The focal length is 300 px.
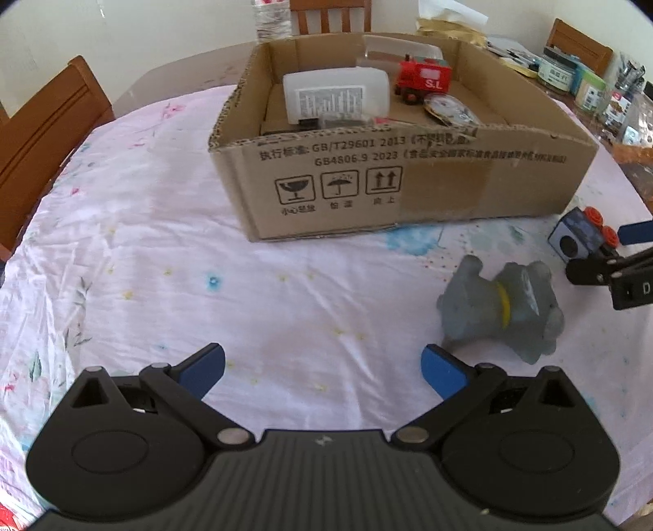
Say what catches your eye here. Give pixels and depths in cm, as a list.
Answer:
- cardboard box (408, 179): 15.8 cm
- grey rubber toy (500, 306): 12.3 cm

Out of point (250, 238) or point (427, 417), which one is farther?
point (250, 238)

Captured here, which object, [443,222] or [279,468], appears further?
[443,222]

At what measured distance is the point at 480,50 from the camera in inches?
9.44

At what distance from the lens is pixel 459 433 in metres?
0.057

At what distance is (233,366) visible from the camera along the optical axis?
0.154 metres

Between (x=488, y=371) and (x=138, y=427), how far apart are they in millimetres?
102

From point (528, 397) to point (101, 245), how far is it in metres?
0.284

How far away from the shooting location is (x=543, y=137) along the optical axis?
12.9cm

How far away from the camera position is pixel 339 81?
0.201m

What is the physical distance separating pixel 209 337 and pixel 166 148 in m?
0.221

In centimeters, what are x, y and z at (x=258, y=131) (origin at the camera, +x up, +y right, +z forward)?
(12.1, -5.5, 23.4)

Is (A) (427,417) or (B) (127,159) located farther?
(B) (127,159)

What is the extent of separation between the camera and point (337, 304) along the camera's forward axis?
170 millimetres

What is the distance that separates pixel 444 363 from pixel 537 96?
24.3 cm

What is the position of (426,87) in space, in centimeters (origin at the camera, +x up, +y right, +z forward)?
(18.1, 10.0, 24.2)

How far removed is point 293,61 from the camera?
0.947 feet

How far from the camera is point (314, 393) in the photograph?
144 mm
